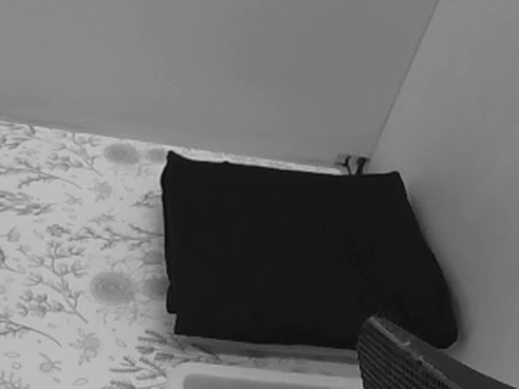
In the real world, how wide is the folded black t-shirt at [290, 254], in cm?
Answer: roughly 23.7cm
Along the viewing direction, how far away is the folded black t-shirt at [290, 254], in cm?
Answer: roughly 59.1cm
